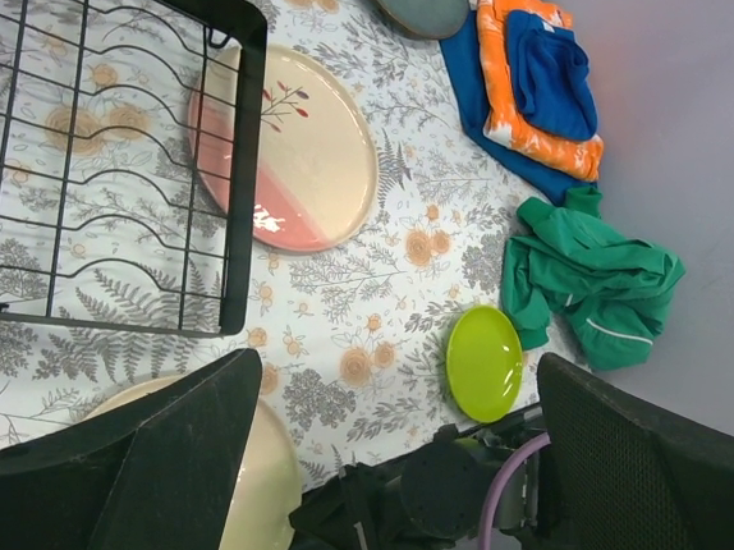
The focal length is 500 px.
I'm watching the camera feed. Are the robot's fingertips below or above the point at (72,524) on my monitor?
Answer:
above
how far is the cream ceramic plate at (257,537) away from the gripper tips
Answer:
14.6 in
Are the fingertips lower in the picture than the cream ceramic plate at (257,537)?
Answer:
no
